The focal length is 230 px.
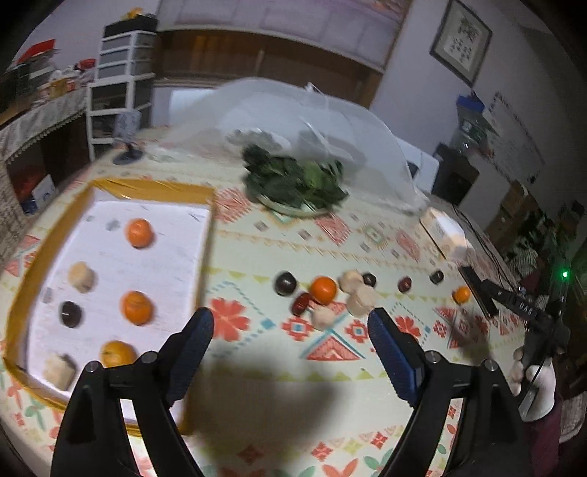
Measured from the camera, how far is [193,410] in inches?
5.89

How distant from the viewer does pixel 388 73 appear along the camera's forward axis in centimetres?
104.8

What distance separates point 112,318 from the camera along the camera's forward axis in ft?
0.575

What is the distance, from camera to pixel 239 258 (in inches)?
11.58

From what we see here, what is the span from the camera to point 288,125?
545mm

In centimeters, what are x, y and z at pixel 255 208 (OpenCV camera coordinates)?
(-6.2, -6.8, 37.9)

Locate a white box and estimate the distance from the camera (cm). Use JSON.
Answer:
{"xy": [445, 229], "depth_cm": 46.0}

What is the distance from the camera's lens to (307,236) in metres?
0.367

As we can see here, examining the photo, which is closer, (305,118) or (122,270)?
(122,270)

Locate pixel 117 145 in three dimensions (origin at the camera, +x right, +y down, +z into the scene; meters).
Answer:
(-0.473, -0.281, 0.426)

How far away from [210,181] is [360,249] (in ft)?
1.014

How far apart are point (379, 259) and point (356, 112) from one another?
0.412 metres

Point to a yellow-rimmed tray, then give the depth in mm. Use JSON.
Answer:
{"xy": [154, 189], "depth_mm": 297}

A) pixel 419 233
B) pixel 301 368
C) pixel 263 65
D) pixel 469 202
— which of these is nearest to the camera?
pixel 301 368

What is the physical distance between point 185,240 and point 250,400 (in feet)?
0.707

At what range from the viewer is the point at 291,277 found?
265 mm

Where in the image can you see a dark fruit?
[70,314]

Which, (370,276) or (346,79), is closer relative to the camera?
(370,276)

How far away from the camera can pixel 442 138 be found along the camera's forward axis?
4.442ft

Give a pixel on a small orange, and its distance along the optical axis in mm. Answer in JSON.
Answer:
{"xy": [461, 294], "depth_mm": 345}

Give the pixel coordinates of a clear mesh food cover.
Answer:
(305, 121)

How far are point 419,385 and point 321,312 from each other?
190 millimetres
